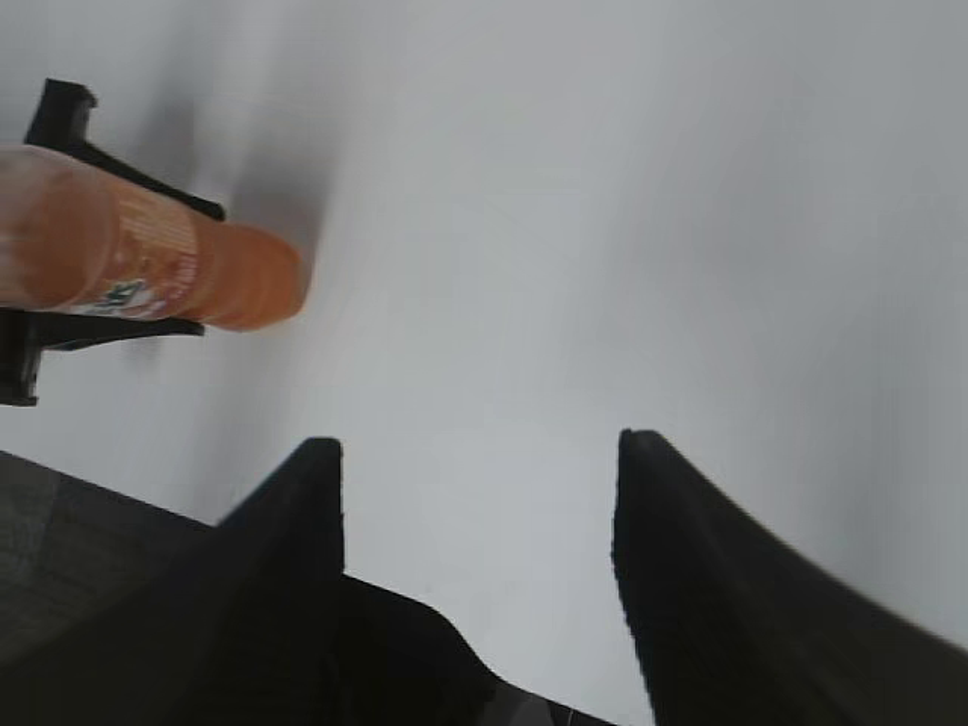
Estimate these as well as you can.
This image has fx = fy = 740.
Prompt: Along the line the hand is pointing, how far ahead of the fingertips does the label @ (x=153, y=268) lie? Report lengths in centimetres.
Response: I'd say 19.8cm.

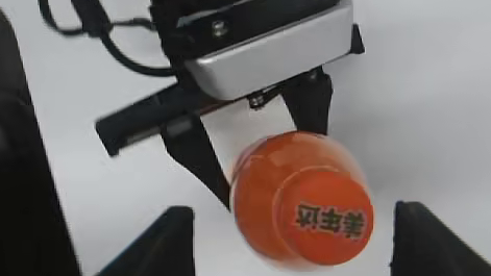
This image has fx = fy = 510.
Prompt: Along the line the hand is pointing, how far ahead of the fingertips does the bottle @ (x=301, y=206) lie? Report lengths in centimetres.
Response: I'd say 3.5cm.

